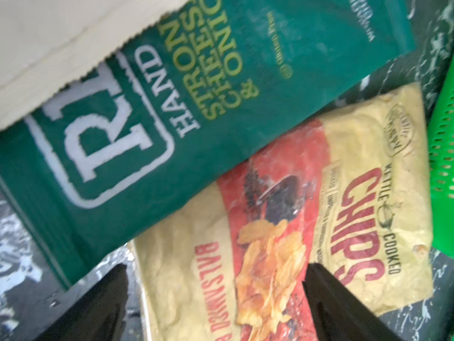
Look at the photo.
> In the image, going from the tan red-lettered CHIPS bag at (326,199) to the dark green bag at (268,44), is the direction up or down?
Up
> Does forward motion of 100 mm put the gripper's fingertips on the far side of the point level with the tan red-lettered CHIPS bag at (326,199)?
Yes
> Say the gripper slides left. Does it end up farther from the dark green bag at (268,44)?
Yes
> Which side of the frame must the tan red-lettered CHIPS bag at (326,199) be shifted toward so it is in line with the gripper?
Left
